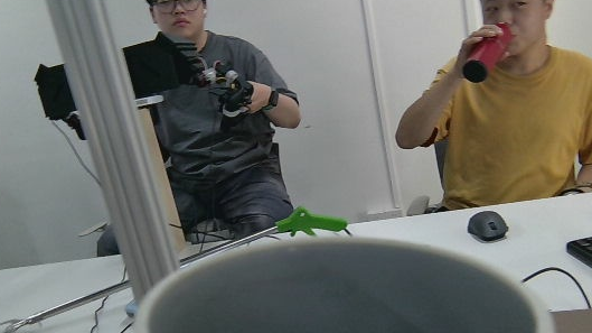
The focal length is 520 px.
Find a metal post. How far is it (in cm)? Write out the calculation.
Position in the image: (109, 129)
Edges: (82, 120), (134, 104)
Size in the image = √((134 - 82)² + (120 - 104)²) = 54 px
Physical size ≈ 6.6 cm
Distance = focal length · physical size / size in the image = 520 · 6.6 / 54 = 63.6 cm
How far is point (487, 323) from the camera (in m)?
0.125
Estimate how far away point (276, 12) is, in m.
2.348
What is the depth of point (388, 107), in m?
2.387
